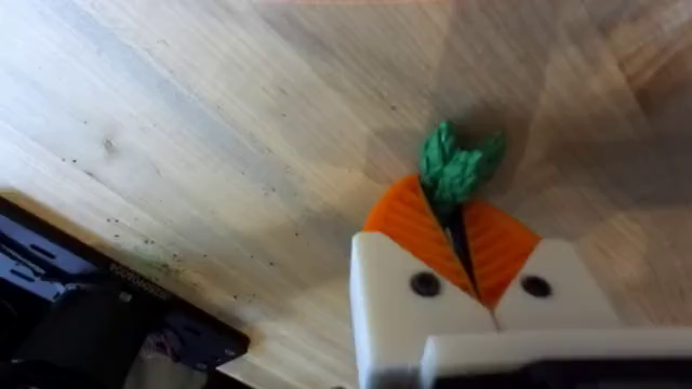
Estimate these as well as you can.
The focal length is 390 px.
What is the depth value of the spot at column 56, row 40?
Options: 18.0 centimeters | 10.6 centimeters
18.0 centimeters

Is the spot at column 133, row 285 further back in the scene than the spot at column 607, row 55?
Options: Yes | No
Yes

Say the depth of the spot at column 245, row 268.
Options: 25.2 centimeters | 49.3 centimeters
25.2 centimeters

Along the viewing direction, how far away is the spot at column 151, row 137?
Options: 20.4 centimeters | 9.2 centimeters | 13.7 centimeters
20.4 centimeters

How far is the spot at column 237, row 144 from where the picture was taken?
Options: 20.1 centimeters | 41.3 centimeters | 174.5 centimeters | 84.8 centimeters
20.1 centimeters

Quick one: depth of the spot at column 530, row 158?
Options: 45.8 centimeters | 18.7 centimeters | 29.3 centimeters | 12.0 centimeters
18.7 centimeters

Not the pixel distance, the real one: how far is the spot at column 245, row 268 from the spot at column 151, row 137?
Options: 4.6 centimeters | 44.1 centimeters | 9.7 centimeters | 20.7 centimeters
9.7 centimeters

